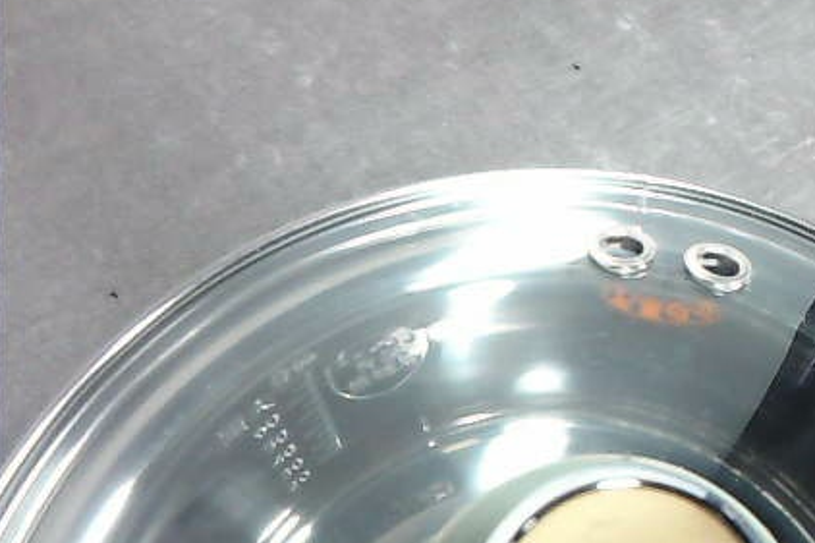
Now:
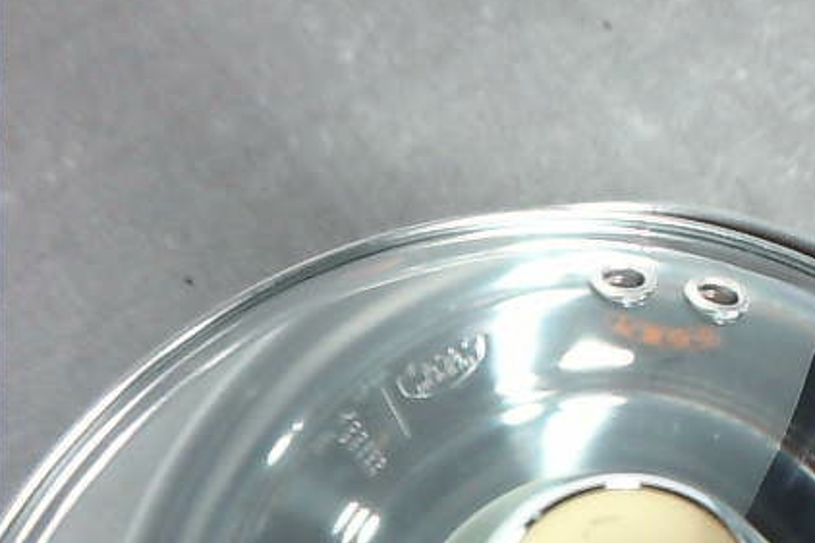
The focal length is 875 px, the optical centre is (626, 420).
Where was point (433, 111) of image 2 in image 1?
[393, 137]
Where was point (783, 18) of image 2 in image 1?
[753, 70]
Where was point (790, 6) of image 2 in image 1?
[761, 60]
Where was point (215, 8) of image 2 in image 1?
[170, 27]
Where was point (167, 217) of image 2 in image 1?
[96, 228]
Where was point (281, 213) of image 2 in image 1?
[221, 230]
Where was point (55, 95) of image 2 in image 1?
out of view
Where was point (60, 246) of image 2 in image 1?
out of view
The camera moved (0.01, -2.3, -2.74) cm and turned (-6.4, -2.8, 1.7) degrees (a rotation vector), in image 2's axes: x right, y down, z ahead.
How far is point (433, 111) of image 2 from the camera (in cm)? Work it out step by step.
In image 1: (393, 137)
Lens distortion: small
Corrected for the turn = (393, 137) rotated by (6.4, 2.8, -1.7) degrees = (419, 36)
Disparity in y = 36 - 111 = -75 px
Pixels from centre = 36 - 420 = -384 px
Depth = (focal length * move down - pixels from centre * move ahead) / disparity = (875 * (-2.3) - (-384) * (-2.74)) / (-75) = (-2012.5 - 1052.16) / (-75) = -3064.66 / (-75) = 40.9 cm
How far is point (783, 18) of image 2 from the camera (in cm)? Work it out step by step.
In image 1: (753, 70)
Lens distortion: small
Corrected for the turn = (753, 70) rotated by (6.4, 2.8, -1.7) degrees = (793, -57)
Disparity in y = -57 - 18 = -75 px
Pixels from centre = -57 - 420 = -477 px
Depth = (focal length * move down - pixels from centre * move ahead) / disparity = (875 * (-2.3) - (-477) * (-2.74)) / (-75) = (-2012.5 - 1306.98) / (-75) = -3319.48 / (-75) = 44.3 cm
